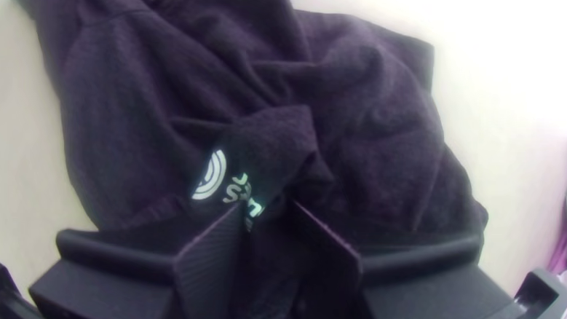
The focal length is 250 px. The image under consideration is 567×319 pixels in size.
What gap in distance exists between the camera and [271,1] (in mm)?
115

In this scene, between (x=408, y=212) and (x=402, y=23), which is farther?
(x=402, y=23)

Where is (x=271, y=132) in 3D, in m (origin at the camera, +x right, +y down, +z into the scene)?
(-0.005, -0.011, 0.097)

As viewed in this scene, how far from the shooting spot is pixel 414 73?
0.409 feet

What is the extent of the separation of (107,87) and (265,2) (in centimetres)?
10.5

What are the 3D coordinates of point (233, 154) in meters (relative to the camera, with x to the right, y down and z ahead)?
(-0.020, -0.002, 0.098)

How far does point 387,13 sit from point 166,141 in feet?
0.541

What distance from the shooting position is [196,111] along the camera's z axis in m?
0.115

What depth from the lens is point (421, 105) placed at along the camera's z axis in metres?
0.110

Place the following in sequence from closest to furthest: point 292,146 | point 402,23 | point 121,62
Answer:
1. point 292,146
2. point 121,62
3. point 402,23

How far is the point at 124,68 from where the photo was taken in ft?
0.382

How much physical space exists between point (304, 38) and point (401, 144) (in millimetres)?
72

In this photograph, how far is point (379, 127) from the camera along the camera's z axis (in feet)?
0.362

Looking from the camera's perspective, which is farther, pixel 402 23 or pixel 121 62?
pixel 402 23

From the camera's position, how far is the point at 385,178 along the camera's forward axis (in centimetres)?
10.5

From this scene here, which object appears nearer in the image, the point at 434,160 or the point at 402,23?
the point at 434,160

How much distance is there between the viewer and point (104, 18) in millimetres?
121

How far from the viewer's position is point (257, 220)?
0.097 meters

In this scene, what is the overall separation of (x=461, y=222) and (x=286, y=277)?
0.290ft

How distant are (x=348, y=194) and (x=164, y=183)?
8.7 cm

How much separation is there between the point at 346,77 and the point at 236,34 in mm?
60

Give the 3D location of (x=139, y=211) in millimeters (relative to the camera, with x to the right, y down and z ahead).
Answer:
(-73, 28, 111)

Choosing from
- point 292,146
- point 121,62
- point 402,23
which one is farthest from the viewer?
point 402,23
